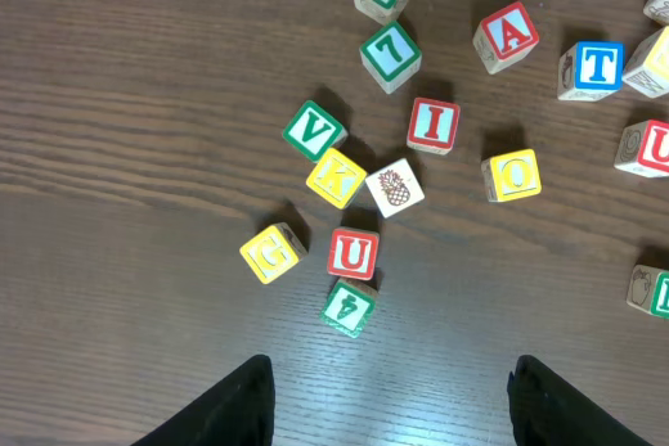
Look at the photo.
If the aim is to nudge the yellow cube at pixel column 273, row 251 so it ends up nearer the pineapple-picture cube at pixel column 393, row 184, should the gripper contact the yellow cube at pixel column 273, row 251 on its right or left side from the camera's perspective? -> Left.
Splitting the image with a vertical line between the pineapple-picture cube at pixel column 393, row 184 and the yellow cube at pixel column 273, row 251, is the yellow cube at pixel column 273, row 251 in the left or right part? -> Left.
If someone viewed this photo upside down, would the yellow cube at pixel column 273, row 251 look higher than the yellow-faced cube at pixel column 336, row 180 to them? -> Yes.
